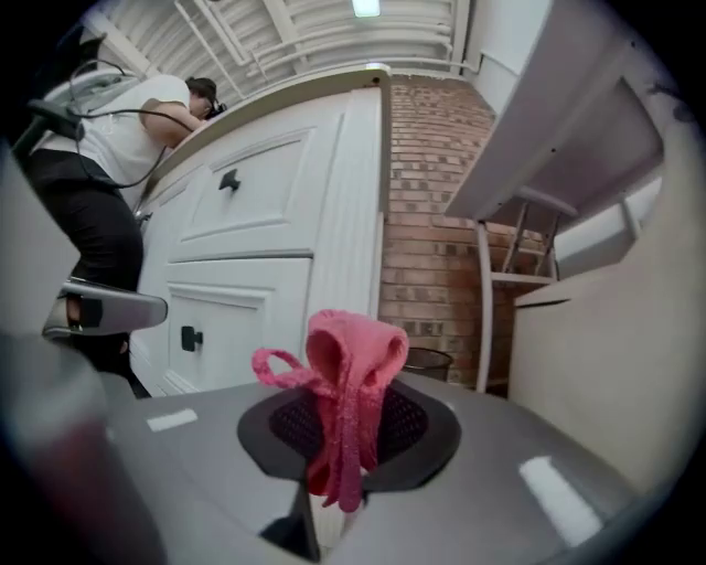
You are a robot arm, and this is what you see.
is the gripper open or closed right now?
it's closed on something soft and pink.

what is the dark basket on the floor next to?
it's next to the brick wall.

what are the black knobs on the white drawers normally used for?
pulling them open

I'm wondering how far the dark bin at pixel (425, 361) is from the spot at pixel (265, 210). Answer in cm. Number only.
57.4

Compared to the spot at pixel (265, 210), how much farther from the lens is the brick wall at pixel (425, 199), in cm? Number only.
47.5

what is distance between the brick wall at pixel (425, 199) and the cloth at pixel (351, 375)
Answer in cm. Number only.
76.4

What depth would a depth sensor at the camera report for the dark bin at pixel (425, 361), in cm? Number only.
49.1

